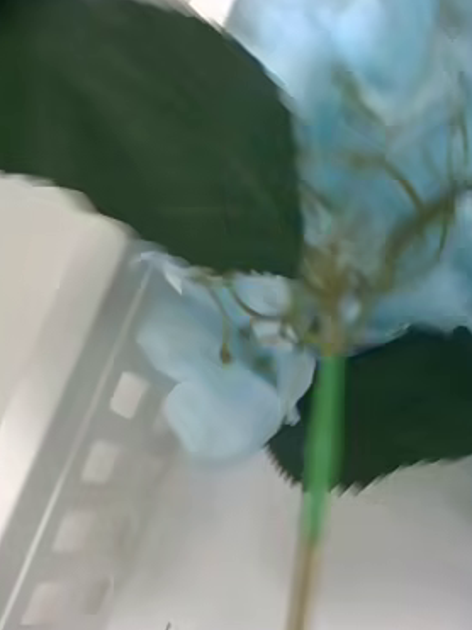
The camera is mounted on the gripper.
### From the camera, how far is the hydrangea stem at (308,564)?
Approx. 0.264 m

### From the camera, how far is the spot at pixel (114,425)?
Approx. 0.236 m

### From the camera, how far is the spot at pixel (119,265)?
Approx. 0.211 m

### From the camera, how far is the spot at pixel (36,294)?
Approx. 0.335 m

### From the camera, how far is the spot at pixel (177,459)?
Approx. 0.290 m

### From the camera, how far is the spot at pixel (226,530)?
Approx. 0.277 m

